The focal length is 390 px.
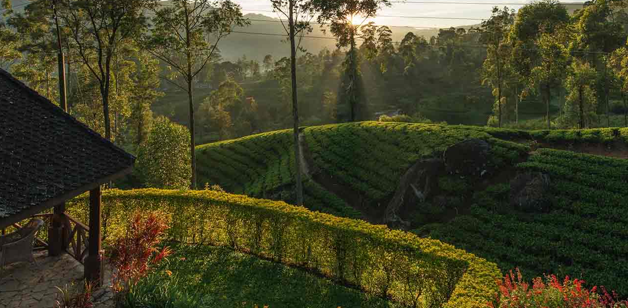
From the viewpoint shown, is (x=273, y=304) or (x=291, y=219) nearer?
(x=273, y=304)

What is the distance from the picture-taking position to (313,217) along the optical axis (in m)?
11.1

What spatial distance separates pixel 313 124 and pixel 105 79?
39.0 metres

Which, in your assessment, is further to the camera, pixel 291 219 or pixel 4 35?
pixel 4 35

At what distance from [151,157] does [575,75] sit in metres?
30.9

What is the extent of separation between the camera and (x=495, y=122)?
40.2 metres

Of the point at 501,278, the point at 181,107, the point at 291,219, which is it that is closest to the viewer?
the point at 501,278

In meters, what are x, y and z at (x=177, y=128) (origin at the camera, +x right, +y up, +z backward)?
(-8.68, 1.78, -27.03)

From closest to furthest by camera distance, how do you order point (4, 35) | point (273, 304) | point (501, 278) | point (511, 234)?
point (501, 278) < point (273, 304) < point (511, 234) < point (4, 35)

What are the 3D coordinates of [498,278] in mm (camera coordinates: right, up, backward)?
(3755, -2510, -7442)

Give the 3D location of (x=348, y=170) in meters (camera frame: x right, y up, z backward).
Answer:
(2.31, -0.99, -23.85)

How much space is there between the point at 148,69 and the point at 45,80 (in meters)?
17.2

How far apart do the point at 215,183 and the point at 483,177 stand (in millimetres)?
21113

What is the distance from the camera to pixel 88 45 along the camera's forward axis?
24717mm

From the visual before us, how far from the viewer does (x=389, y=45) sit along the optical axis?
36635 mm

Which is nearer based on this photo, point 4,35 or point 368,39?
point 368,39

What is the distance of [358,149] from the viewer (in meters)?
25.0

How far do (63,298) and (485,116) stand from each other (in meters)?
54.0

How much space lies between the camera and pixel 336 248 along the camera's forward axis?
10.5 meters

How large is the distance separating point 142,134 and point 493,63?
33380mm

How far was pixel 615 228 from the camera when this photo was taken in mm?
11907

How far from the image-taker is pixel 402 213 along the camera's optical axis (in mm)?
18154

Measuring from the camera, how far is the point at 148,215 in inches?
519
